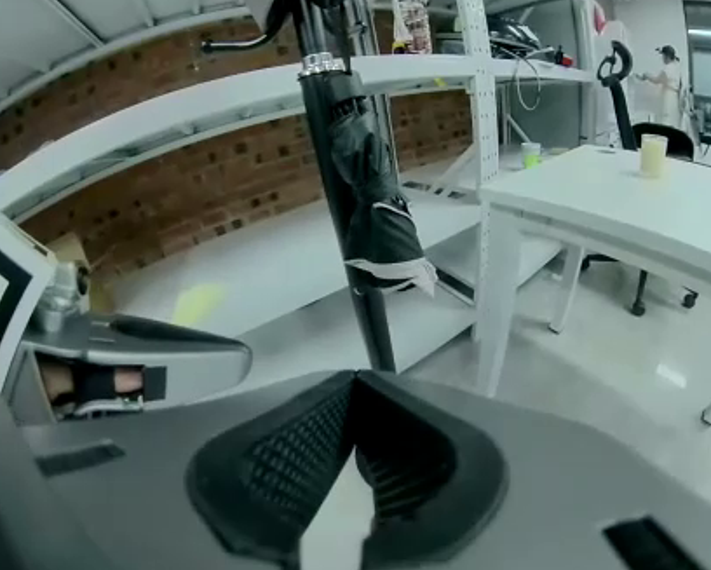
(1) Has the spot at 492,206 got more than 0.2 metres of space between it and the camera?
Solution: Yep
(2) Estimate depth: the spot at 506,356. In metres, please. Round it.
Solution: 0.96 metres
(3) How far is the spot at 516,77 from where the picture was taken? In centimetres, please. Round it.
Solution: 59 centimetres
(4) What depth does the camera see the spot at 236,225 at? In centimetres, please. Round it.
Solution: 105 centimetres
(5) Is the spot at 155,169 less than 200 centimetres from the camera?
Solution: Yep
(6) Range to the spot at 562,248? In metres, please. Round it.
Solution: 1.22 metres
